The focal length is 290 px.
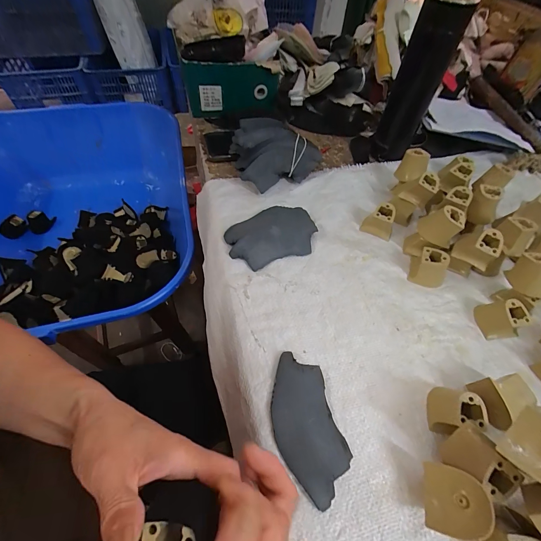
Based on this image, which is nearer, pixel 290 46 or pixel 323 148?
pixel 323 148

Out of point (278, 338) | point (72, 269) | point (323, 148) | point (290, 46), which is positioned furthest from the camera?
point (290, 46)

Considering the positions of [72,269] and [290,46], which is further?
[290,46]

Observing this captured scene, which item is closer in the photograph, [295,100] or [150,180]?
[295,100]

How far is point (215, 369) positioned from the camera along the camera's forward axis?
1.165 feet

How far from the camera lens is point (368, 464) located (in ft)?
0.86

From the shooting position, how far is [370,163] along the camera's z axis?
20.63 inches

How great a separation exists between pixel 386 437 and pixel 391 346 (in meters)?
0.09

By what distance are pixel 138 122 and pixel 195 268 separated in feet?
1.80

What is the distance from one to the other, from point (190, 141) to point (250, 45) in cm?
55.0

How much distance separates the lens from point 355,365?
315 mm

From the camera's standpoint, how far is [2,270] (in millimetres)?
620

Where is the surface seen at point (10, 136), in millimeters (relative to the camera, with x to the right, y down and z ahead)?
(-616, -318, 692)

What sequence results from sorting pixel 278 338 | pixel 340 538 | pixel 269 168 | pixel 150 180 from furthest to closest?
pixel 150 180 > pixel 269 168 > pixel 278 338 > pixel 340 538

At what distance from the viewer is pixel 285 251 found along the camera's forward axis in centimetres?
39.1

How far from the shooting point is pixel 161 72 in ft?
5.02

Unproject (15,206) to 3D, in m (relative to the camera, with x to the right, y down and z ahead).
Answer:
(-0.608, -0.152, 0.696)

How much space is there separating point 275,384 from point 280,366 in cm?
1.9

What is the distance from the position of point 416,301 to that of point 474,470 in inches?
7.17

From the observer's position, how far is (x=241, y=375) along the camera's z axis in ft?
1.01

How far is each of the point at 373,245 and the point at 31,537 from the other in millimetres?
474

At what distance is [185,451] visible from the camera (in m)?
0.19

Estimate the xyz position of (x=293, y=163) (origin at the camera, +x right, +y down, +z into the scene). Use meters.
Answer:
(0.036, -0.171, 0.465)
